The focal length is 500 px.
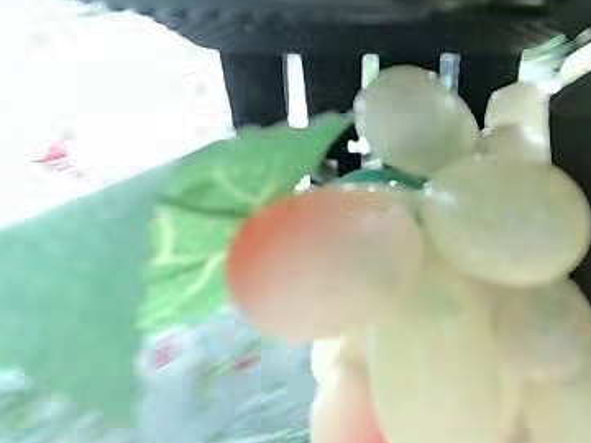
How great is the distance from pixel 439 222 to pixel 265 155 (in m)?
0.029

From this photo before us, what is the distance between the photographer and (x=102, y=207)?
0.248ft

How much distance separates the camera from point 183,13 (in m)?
0.067

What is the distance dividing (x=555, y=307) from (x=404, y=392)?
0.025m

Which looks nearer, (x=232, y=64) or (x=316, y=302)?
(x=316, y=302)

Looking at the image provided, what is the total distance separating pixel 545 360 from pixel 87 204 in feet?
0.226

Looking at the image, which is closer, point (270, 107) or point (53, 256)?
point (53, 256)

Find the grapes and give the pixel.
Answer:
[473, 325]

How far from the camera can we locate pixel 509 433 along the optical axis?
75mm

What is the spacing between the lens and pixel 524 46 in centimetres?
7.5

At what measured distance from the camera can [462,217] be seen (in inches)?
2.71

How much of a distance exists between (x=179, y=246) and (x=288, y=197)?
1.8 cm

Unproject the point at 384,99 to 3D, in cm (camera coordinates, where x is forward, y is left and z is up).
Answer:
(9.5, -1.7, 2.4)

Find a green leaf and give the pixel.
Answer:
(45, 291)

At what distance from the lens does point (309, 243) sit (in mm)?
68

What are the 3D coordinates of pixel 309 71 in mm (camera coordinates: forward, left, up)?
(113, -3, 34)

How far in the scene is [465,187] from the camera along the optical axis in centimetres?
7.0

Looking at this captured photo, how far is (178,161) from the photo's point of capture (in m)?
0.077
